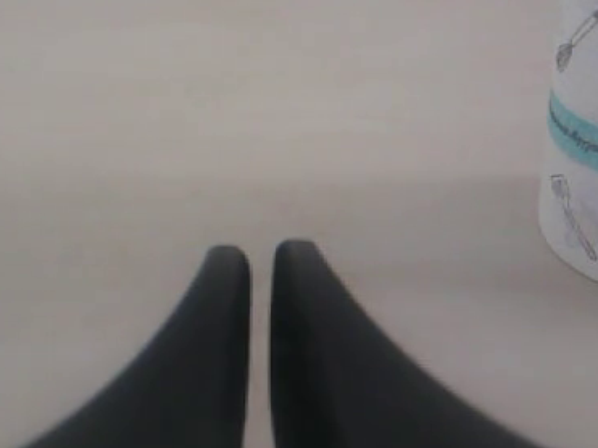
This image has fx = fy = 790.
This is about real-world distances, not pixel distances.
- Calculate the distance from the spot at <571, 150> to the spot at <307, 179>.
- 14.1 centimeters.
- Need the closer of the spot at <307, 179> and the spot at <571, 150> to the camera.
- The spot at <571, 150>.
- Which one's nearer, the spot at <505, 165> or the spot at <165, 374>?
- The spot at <165, 374>.
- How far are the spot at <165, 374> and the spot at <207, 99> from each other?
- 42.3 centimeters.
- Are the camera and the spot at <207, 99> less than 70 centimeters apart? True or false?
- True.
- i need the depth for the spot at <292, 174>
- 42.7 centimeters.
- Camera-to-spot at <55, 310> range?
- 36.3 centimeters.
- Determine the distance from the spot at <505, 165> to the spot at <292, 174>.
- 11.2 centimeters.
